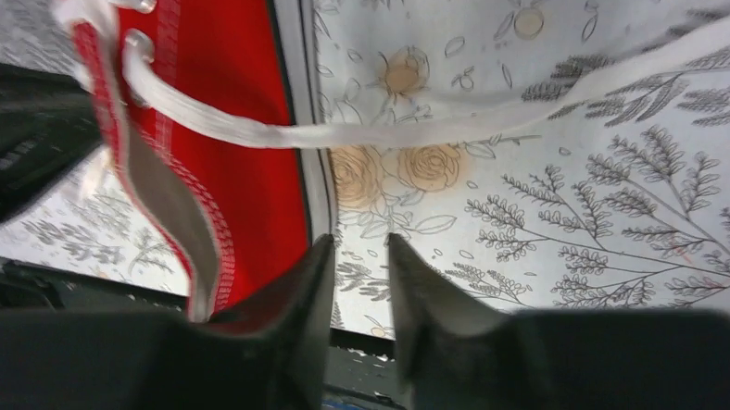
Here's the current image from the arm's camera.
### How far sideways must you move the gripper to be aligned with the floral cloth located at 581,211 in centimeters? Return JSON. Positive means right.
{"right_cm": 8.8}

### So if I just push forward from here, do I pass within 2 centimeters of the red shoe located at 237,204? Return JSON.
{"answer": false}

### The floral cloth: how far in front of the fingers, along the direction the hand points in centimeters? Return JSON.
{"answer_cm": 1.4}

